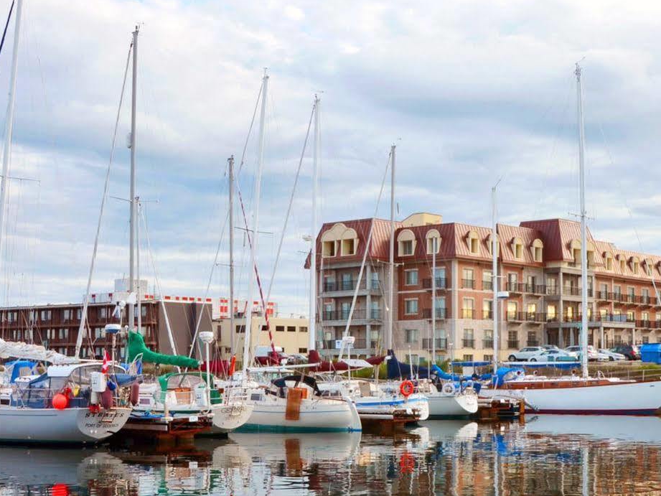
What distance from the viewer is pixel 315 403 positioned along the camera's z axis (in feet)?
131

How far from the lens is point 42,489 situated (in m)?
24.1

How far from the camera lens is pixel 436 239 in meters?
71.9

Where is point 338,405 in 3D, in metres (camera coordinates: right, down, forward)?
(0.34, 6.11, 39.71)

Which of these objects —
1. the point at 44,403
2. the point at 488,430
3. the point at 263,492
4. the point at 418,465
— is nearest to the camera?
the point at 263,492

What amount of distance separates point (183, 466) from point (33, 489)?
213 inches

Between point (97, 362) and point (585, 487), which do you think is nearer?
point (585, 487)

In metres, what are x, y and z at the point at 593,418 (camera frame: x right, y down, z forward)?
(12.83, 8.37, 48.91)

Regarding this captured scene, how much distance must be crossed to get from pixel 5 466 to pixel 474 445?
15.2 metres

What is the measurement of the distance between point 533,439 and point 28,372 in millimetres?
19413

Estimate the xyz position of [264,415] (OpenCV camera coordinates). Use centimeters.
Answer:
(-254, 661, 4066)

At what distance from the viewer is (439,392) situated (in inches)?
1946

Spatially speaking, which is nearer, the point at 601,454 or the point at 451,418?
the point at 601,454

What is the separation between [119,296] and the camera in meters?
40.9

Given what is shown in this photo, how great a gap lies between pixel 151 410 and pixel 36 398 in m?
3.73

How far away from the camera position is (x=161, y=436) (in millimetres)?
35205

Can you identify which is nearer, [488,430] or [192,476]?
[192,476]

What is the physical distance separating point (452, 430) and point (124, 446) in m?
14.5

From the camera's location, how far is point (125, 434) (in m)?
35.9

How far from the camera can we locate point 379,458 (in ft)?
101

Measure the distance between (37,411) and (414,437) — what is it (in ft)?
45.2

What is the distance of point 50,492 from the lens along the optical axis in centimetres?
2363

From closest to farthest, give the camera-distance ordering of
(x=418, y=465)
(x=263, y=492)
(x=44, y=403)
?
(x=263, y=492)
(x=418, y=465)
(x=44, y=403)
